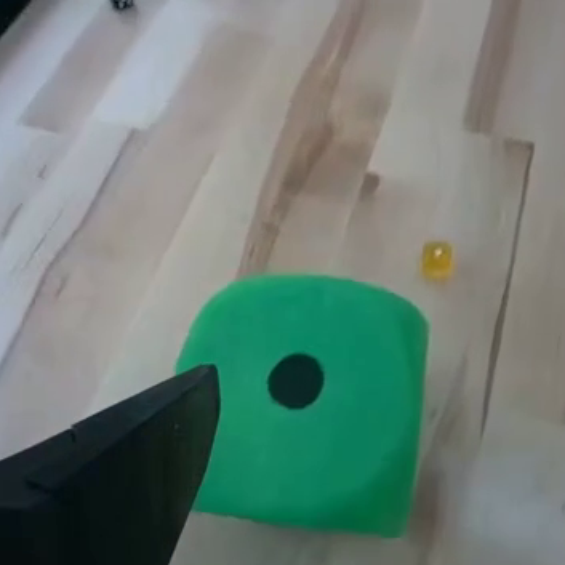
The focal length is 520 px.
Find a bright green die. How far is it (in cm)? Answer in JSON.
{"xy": [311, 341], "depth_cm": 16.2}
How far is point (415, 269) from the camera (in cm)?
26.1
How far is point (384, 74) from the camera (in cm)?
32.1
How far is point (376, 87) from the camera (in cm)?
31.7
